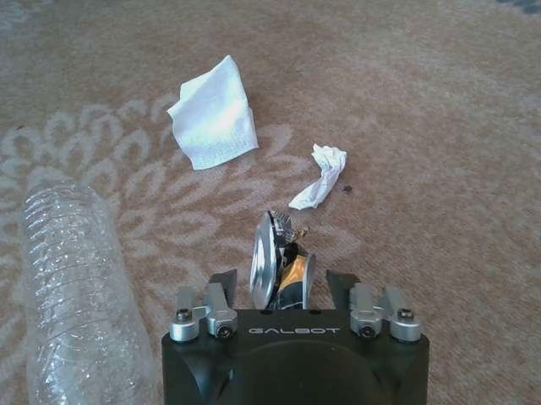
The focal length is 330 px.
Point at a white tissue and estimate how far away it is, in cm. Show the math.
Pixel: (213, 120)
Edge pixels: (197, 77), (225, 161)
Span in pixels = √((225 - 197)² + (161 - 77)²) = 89 px
Real span ≈ 9.2 cm
Distance = focal length · real span / span in pixels = 330 · 9.2 / 89 = 34.1 cm
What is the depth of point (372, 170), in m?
0.322
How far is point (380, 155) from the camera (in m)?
0.334
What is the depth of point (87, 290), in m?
0.227
